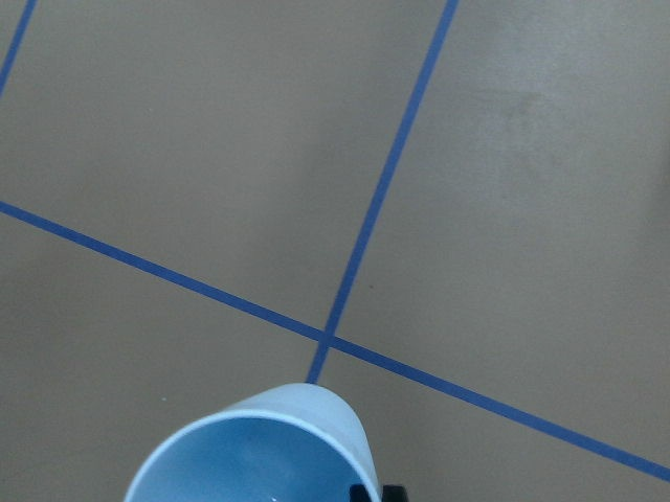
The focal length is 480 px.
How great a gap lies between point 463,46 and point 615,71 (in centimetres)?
12.8

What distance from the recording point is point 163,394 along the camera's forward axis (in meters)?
0.437

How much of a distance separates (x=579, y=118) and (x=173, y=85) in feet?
1.204

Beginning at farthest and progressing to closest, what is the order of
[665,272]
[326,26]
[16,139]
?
[16,139], [326,26], [665,272]

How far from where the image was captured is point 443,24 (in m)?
0.429

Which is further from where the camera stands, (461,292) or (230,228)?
(230,228)

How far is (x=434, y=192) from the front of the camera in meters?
0.419

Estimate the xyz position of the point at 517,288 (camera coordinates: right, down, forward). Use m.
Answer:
(0.153, 0.032, 0.404)

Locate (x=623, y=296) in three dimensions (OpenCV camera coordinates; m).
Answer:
(0.235, 0.038, 0.392)

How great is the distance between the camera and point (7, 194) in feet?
1.554

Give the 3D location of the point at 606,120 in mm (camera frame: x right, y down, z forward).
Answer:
(228, -108, 405)

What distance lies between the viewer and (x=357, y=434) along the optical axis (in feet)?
0.717

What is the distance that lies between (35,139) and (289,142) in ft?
0.841

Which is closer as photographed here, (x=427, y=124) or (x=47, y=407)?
(x=427, y=124)

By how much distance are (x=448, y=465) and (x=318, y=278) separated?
0.190 meters

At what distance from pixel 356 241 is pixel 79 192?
0.272 meters

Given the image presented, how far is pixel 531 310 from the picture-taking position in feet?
1.315

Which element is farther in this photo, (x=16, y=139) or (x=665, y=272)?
(x=16, y=139)

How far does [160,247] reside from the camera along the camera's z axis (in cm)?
44.8

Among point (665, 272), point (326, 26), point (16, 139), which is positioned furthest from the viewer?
point (16, 139)

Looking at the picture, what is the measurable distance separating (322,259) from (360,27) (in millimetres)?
214

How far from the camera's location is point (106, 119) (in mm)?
466

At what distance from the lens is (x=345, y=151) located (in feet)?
1.418
